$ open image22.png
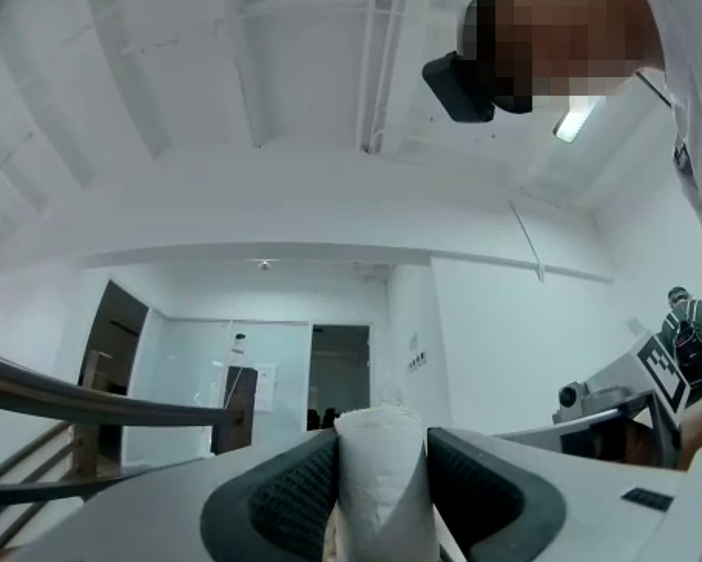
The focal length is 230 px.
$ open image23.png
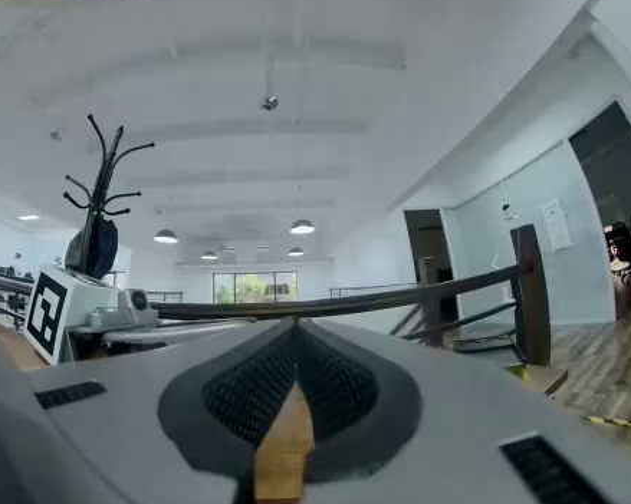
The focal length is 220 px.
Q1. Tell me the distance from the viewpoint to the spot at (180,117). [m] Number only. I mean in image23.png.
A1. 2.94

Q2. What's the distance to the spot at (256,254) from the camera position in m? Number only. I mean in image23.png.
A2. 7.39

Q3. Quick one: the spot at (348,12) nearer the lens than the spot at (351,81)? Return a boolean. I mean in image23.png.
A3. True

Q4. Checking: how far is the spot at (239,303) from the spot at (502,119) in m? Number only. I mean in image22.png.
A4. 4.75

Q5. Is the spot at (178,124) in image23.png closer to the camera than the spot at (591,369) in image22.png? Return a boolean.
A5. False

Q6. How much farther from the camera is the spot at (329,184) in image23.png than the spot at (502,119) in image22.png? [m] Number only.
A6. 3.40

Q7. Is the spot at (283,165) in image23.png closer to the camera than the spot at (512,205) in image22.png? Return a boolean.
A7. False

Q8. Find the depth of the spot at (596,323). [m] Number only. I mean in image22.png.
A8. 1.69

